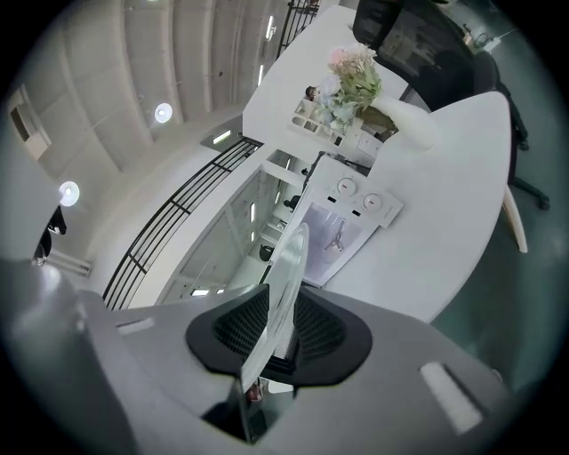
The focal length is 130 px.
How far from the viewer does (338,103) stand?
0.232 m

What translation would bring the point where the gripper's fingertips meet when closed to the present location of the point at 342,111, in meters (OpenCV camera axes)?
(0.136, -0.315, 0.137)

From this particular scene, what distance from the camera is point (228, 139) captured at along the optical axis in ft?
10.961

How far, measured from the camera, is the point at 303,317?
8.9cm

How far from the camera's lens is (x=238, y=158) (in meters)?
3.176

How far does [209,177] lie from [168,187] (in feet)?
3.066

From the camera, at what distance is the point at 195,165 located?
2.658 metres

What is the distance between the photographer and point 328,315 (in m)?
0.067

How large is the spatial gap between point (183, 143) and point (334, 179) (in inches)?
157.77

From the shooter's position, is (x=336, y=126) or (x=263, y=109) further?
(x=263, y=109)

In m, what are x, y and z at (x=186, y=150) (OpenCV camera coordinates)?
(-2.499, -1.838, 2.629)

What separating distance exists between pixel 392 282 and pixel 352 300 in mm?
254

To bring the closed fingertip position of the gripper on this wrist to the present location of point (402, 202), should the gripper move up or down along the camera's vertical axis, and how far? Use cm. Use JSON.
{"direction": "up", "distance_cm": 11.4}

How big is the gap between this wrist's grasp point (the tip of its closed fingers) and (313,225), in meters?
0.615

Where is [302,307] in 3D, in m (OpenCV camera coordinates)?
(0.012, 0.061, 0.090)

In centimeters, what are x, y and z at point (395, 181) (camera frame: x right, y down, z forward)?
(35.0, -13.9, 35.6)

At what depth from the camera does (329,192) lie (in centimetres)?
29.0

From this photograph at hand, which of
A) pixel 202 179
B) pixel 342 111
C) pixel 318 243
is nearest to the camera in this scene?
pixel 342 111

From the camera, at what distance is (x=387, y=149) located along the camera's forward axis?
46.6 cm

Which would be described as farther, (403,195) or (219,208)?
(219,208)

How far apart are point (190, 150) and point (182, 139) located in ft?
1.281

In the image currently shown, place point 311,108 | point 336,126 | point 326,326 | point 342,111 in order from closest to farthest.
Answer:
point 326,326 < point 342,111 < point 336,126 < point 311,108

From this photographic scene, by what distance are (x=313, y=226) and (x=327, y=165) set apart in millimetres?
462

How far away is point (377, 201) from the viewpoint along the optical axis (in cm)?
26.5

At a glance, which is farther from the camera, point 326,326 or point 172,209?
point 172,209

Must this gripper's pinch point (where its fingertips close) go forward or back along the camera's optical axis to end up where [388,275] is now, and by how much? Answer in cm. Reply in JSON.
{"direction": "forward", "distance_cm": 14.6}

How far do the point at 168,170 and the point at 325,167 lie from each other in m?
3.635
